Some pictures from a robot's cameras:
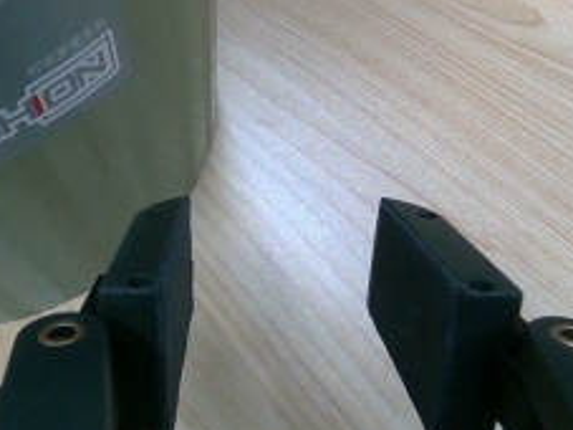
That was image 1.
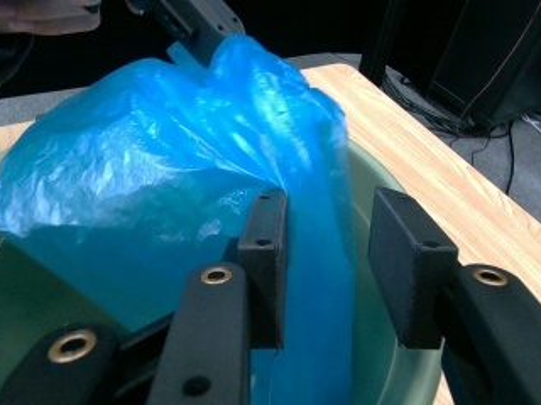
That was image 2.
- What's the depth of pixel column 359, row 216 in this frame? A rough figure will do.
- approx. 21 cm
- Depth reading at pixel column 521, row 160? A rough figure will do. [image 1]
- approx. 19 cm
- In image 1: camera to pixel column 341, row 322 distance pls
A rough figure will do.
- approx. 17 cm
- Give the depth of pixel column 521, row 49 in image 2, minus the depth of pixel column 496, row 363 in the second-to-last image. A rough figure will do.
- 116 cm
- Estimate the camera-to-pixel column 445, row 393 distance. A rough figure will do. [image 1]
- approx. 8 cm
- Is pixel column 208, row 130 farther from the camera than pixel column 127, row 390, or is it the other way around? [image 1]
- pixel column 208, row 130
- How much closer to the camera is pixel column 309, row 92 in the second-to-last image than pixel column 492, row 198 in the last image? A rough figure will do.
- 26 cm
